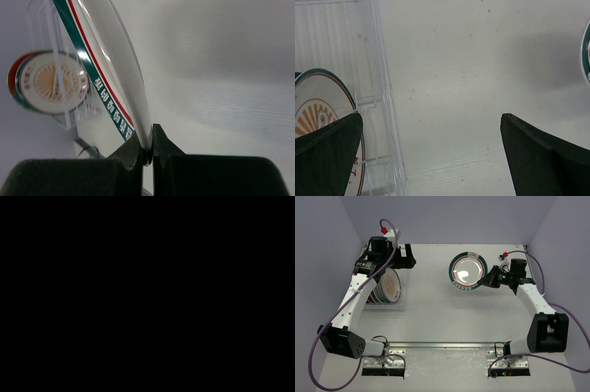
What's the remaining forward stroke to the sunburst plate seen at (317,109)? In millimeters, please. Leave out the unit.
Answer: 88
left or right of the jaws: the sunburst plate seen at (317,109)
Answer: left
